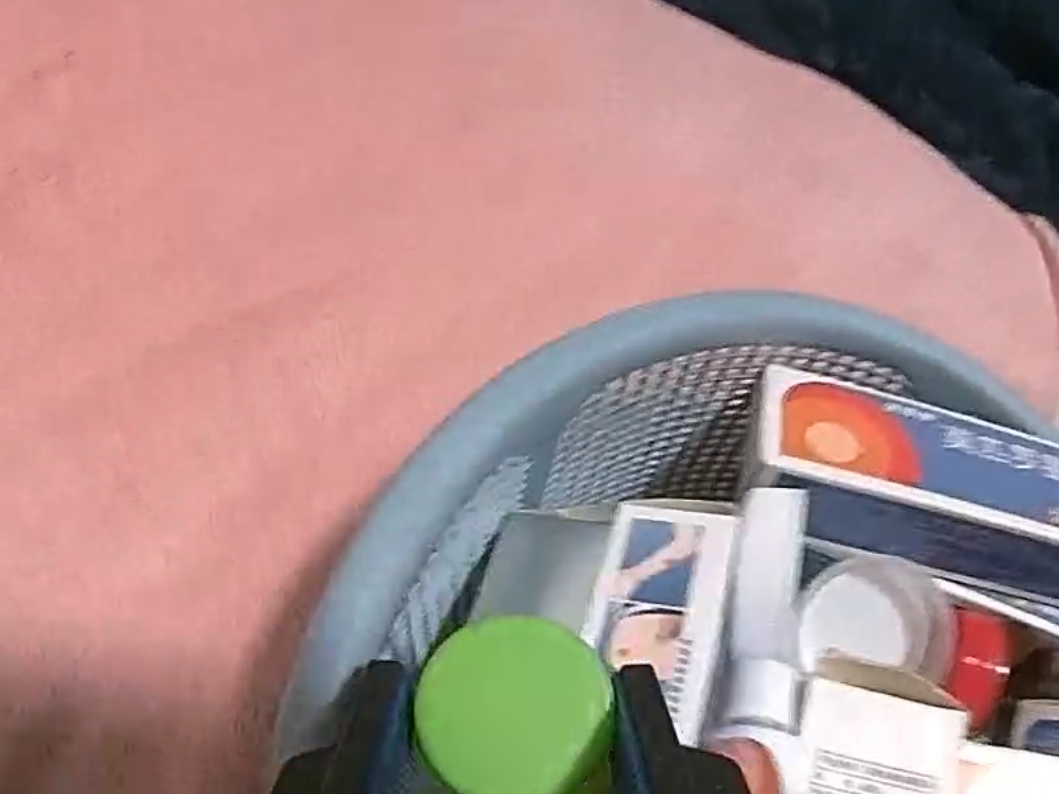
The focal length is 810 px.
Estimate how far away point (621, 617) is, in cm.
14.0
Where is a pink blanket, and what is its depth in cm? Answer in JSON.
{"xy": [261, 239], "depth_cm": 23.9}
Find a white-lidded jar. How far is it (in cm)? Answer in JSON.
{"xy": [871, 615], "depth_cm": 16.5}
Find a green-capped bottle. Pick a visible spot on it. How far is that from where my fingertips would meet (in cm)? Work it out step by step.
Where the fingertips would meet: pixel (519, 693), depth ~ 13.1 cm
Green-capped bottle: pixel (514, 710), depth ~ 10.5 cm
Ahead = object depth - fingertip depth = 10.5 - 13.1 = -2.6 cm
Right of the fingertips ~ -0.1 cm
Down from the fingertips ~ -0.5 cm
Distance = sqrt(ahead**2 + right**2 + down**2) = sqrt((-2.6)**2 + (-0.1)**2 + (-0.5)**2) = 2.6 cm
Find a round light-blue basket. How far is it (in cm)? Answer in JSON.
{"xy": [472, 424], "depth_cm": 14.5}
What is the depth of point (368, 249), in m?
0.252
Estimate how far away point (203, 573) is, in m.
0.197
